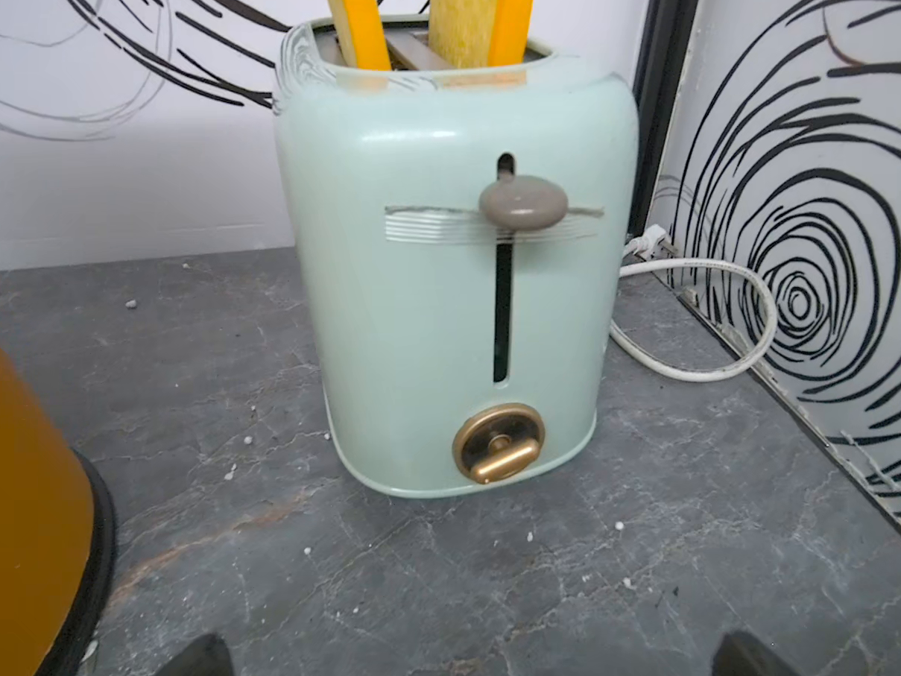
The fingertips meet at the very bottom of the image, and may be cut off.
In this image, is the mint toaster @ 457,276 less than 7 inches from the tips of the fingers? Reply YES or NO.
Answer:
YES
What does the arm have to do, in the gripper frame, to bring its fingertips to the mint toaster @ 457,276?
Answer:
left by 0.3 inches; up by 1.6 inches; forward by 3.8 inches
